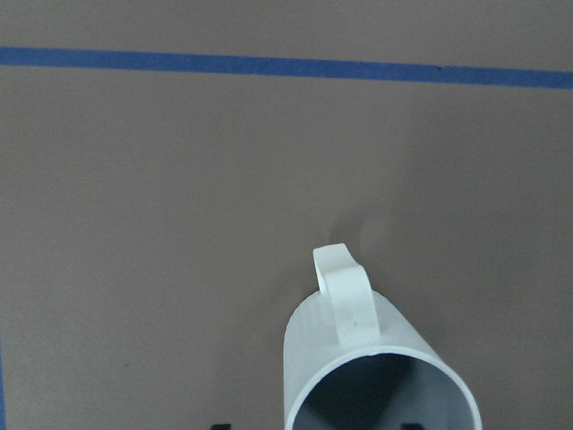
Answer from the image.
Identify the one closer to the camera: the spot at pixel [421, 344] or the spot at pixel [400, 24].
a: the spot at pixel [421, 344] b: the spot at pixel [400, 24]
Answer: a: the spot at pixel [421, 344]
